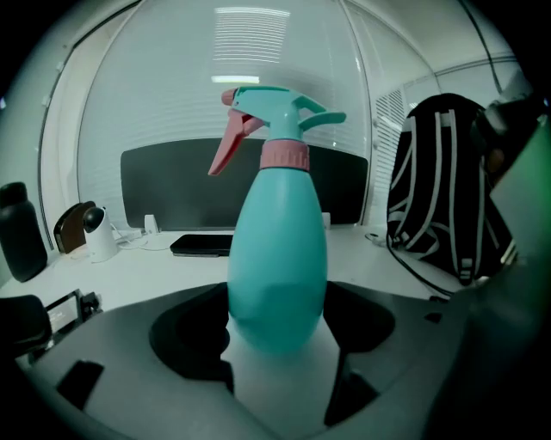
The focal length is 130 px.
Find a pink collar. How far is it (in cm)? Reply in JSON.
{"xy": [284, 155], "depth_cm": 6.0}
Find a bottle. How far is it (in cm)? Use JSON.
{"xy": [277, 259], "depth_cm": 5.4}
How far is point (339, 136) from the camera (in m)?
0.381
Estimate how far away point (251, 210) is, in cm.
6.3
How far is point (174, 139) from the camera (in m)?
0.286
